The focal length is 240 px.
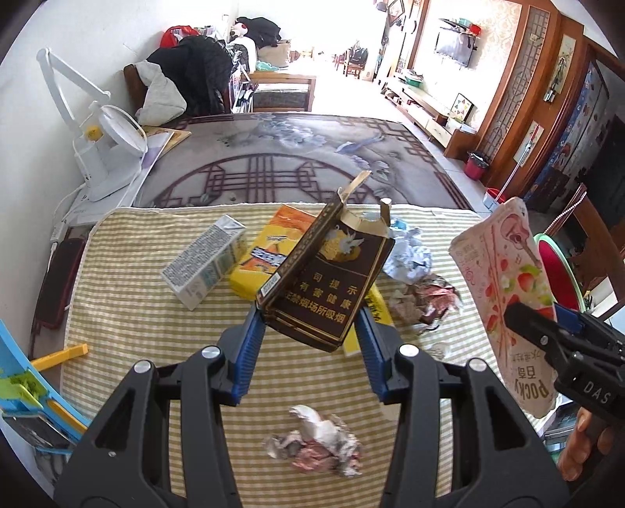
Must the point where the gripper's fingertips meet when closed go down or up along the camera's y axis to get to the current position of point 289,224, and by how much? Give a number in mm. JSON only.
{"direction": "up", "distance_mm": 61}

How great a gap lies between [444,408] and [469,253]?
0.660 ft

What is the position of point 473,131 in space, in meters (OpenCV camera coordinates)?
(1.809, -1.265, 2.005)

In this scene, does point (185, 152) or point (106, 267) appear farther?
point (185, 152)

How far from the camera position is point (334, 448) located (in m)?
0.145

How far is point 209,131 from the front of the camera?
511 millimetres

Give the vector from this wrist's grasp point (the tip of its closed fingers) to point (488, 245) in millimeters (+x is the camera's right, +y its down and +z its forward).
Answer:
(122, -35, 2)

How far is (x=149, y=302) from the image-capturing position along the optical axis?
24.7cm

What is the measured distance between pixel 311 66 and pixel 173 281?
5042 mm

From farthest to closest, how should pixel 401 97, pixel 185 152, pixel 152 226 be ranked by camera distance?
pixel 401 97, pixel 185 152, pixel 152 226

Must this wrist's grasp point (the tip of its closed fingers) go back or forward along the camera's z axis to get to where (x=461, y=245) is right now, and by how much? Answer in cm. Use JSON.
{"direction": "forward", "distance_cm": 2.7}

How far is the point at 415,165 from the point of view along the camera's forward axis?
514 mm

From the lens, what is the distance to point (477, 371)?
0.058 m

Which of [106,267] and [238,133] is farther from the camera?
[238,133]

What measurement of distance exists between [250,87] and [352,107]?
5.775 feet

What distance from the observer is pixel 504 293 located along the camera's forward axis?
11.8 cm

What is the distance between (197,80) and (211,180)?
478 millimetres

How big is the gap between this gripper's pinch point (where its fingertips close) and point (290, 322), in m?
0.026

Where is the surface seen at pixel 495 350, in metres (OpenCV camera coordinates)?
(0.137, 0.078, 0.126)

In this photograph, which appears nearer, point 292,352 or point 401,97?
point 292,352

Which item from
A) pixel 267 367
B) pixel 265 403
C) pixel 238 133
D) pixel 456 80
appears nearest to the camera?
pixel 265 403

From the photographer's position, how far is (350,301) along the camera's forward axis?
110mm

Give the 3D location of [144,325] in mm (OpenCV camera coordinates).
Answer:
(-201, 96, 229)

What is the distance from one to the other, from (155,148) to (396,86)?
367.9 centimetres

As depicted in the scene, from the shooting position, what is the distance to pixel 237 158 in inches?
17.54

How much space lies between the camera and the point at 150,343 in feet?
0.715

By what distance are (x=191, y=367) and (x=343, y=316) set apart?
0.069 meters
